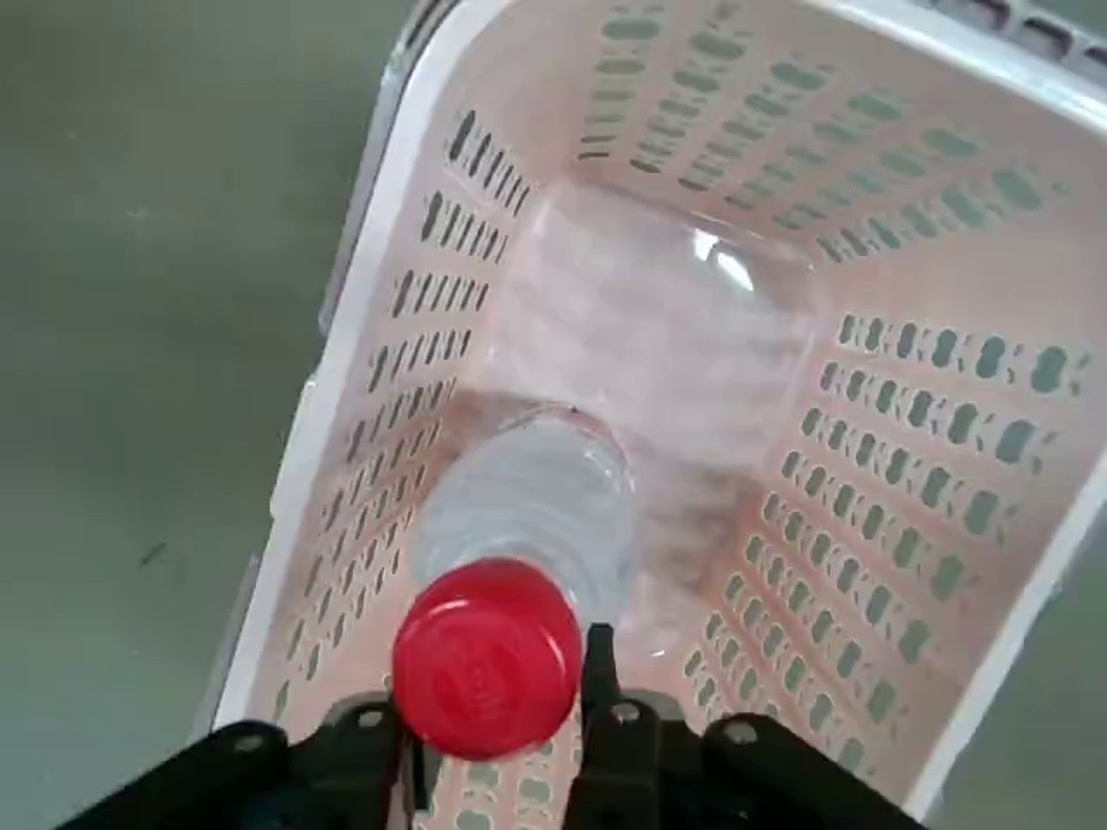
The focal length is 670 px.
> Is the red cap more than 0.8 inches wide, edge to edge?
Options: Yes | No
Yes
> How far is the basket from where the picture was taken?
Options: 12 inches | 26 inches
12 inches
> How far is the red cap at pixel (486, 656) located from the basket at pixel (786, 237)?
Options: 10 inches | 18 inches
10 inches
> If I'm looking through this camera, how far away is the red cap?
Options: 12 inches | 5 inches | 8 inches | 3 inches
5 inches
